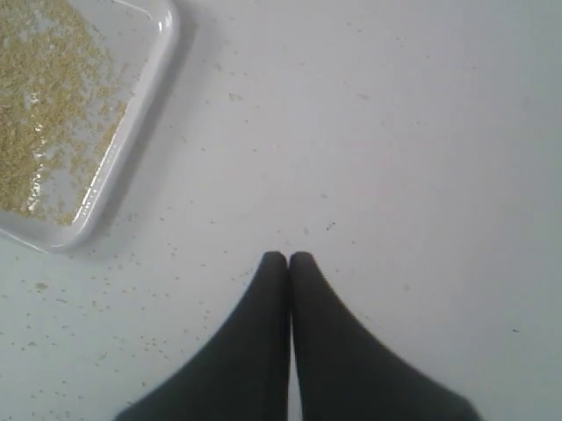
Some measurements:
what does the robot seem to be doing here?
probably handling or cleaning up loose grains
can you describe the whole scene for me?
a pale, mostly empty surface fills the view, with small specks scattered over it. part of a white tray with a yellowish-brown grainy material in it sits in the top left corner. a dark, pointed gripper shape comes in from the bottom edge.
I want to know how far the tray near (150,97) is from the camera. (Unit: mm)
approximately 305 mm
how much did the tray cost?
the photo doesn't show a price, so i can't tell what it cost.
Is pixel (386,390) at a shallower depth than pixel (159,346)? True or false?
true
